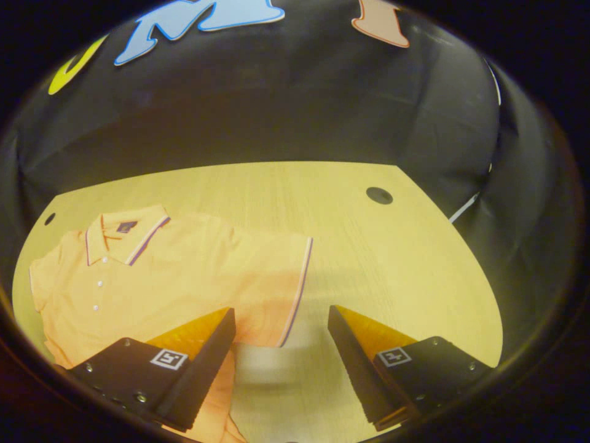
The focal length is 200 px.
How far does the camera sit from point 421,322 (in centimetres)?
15.9

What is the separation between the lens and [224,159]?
0.405 meters

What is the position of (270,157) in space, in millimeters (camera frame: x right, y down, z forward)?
(-54, -165, 421)

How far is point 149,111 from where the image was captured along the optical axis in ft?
0.843

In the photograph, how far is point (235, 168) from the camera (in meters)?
0.400

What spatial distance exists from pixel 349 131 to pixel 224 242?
36.7 cm

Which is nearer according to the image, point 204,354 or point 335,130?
point 204,354

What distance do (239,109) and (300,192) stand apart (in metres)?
0.224

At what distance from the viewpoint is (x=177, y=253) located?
0.697 feet

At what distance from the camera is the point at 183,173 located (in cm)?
38.2

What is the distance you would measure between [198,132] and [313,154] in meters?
0.262

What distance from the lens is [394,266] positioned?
22.4 cm

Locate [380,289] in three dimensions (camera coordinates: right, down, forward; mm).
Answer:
(99, 87, 199)

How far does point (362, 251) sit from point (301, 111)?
317 mm

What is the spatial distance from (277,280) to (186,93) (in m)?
0.401

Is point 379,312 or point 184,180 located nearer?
point 379,312

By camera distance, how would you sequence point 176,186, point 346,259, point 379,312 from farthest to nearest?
point 176,186, point 346,259, point 379,312

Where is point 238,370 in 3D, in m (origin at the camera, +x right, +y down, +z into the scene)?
(-0.047, 0.149, 0.121)

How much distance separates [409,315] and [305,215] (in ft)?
0.690

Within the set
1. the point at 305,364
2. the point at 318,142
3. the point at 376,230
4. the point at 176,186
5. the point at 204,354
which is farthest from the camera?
the point at 318,142

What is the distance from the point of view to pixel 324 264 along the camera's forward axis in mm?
225

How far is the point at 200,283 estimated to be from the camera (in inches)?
7.46
